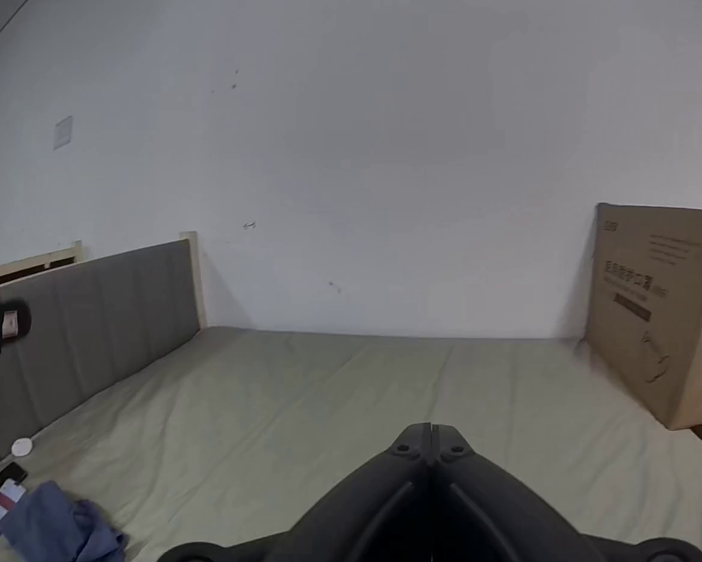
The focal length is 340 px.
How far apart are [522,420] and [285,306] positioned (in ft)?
3.033

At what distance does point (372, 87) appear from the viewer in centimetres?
104.9

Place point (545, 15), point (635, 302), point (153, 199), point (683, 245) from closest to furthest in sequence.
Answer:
point (683, 245), point (635, 302), point (545, 15), point (153, 199)

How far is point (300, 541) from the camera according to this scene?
5.7cm

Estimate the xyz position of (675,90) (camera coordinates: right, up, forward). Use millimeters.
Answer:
(1142, 738, 723)

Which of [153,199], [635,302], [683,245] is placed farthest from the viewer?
[153,199]

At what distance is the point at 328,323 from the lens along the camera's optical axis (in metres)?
1.266

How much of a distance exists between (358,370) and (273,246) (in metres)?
0.577

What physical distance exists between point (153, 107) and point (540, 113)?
155.8cm

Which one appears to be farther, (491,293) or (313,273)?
(313,273)

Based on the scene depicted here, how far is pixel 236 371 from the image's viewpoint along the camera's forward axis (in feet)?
3.147

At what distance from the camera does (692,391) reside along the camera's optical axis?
44.1 cm

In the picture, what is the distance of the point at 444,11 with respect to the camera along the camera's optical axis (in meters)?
0.920

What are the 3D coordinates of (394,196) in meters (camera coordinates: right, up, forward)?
(0.137, 0.281, 1.112)

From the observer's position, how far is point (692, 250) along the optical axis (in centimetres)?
45.7

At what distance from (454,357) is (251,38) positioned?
138.9cm

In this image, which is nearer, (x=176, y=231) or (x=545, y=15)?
(x=545, y=15)

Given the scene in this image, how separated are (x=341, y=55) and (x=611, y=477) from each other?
1.401 meters

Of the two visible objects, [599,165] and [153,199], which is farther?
[153,199]

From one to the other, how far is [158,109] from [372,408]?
1464mm

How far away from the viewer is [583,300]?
1013 millimetres

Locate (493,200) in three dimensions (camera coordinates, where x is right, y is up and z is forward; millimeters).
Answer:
(460, 267, 1031)

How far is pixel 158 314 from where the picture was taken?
1101 millimetres
